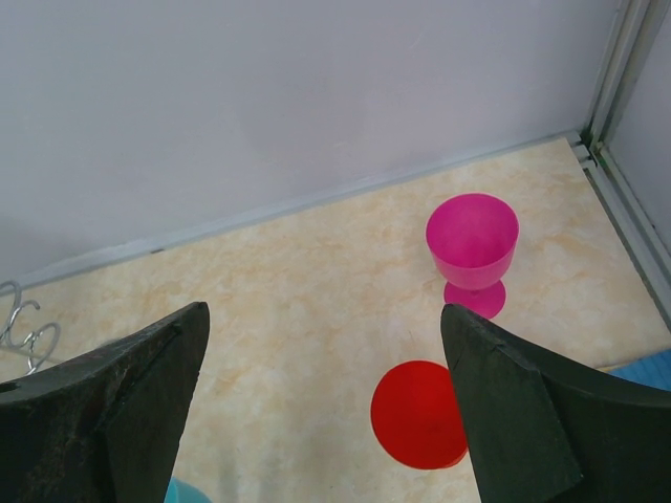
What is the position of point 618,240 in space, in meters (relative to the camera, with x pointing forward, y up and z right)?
(0.501, 0.018, 0.349)

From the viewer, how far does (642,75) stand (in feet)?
1.539

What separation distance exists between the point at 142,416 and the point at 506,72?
56.2 centimetres

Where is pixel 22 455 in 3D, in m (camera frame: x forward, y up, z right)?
(0.060, -0.030, -0.046)

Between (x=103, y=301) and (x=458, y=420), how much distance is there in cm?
63.7

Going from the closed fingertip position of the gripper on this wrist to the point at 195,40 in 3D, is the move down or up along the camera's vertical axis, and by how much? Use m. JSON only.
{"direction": "up", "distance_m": 0.252}

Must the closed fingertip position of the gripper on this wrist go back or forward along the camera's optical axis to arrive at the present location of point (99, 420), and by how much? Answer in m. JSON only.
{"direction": "back", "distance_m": 0.070}

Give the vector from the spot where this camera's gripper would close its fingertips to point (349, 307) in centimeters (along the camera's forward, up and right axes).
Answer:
(41.9, -5.2, 2.3)

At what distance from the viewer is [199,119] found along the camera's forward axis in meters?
0.531

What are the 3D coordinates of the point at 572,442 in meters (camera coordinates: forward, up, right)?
(0.071, -0.033, 0.041)

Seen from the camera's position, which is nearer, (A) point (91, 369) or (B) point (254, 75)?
(A) point (91, 369)

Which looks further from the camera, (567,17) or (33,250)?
(33,250)

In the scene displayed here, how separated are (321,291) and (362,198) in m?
0.163

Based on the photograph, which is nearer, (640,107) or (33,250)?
(640,107)

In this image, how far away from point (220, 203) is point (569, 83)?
0.539 meters

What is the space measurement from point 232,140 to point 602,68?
49.2cm

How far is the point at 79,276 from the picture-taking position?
29.78 inches

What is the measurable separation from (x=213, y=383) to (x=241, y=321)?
0.094m

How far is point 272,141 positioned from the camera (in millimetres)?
576

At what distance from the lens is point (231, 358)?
587mm

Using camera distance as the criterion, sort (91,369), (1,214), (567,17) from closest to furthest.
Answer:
(91,369) → (567,17) → (1,214)

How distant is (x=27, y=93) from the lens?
0.474 meters

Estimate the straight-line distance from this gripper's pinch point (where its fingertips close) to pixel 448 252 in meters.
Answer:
0.308

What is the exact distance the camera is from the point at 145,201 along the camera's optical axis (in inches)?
25.96

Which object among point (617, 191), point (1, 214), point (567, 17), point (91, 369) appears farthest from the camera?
point (1, 214)

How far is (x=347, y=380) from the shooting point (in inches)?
20.57

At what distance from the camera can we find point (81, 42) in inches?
16.89
